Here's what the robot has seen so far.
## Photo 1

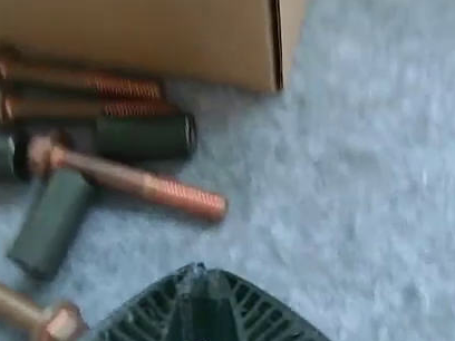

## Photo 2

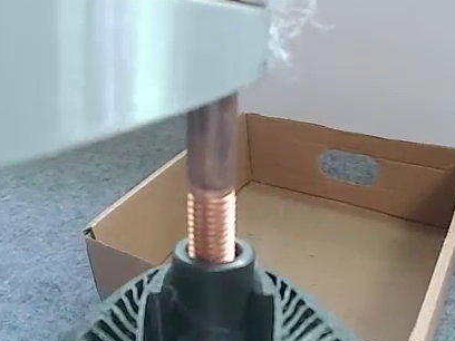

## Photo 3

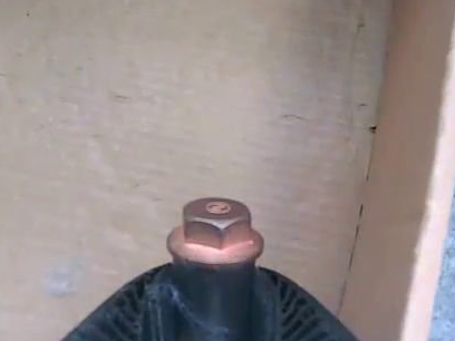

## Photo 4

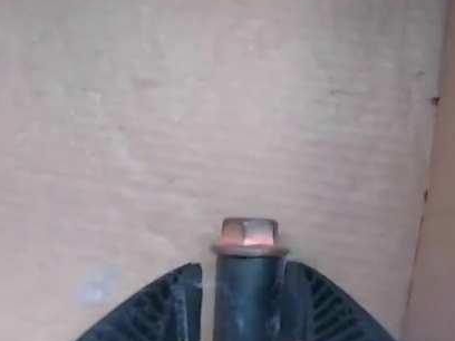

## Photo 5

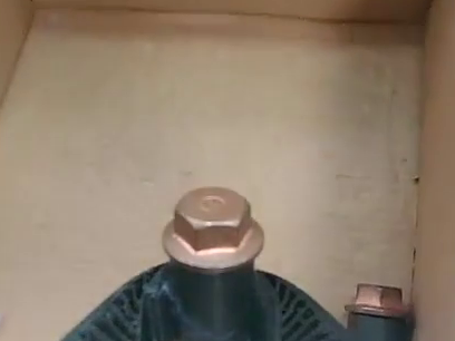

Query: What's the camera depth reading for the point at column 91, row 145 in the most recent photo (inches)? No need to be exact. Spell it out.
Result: nine inches
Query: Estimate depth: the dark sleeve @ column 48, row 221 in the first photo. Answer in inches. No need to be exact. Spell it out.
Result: seven inches
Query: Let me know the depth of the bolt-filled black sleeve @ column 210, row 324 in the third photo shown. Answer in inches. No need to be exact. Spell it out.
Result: four inches
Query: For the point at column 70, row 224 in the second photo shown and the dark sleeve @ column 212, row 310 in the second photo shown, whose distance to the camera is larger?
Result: the point at column 70, row 224 in the second photo shown
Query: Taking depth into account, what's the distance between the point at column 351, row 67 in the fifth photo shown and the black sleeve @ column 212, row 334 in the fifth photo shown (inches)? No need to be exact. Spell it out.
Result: five inches
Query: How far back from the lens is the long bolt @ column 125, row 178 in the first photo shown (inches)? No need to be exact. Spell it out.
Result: seven inches
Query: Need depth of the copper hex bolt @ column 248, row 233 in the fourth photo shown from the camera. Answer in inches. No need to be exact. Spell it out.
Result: five inches
